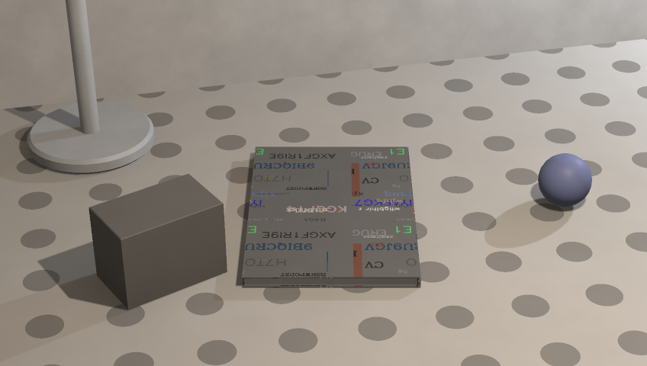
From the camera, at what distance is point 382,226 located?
100.7cm

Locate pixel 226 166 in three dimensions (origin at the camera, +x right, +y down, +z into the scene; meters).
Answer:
(-0.083, -0.014, 1.105)

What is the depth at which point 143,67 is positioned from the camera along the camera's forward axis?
153.7cm

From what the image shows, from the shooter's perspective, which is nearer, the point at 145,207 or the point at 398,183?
the point at 145,207

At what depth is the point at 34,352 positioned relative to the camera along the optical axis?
893 millimetres

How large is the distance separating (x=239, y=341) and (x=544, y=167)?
0.297 meters

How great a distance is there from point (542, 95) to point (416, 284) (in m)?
0.331

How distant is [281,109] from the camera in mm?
1192

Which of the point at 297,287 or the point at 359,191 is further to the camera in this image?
the point at 359,191

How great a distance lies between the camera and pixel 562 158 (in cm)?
102.9

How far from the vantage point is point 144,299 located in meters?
0.937

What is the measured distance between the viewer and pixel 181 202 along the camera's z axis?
0.941 meters

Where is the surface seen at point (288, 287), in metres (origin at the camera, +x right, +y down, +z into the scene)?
(-0.026, 0.078, 0.955)

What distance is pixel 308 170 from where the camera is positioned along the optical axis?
1.080 metres

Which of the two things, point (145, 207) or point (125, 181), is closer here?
point (145, 207)

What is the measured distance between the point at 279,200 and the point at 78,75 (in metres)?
0.209

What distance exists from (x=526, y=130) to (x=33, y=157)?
0.433 meters

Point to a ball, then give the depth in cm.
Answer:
[564,179], 102.1 cm
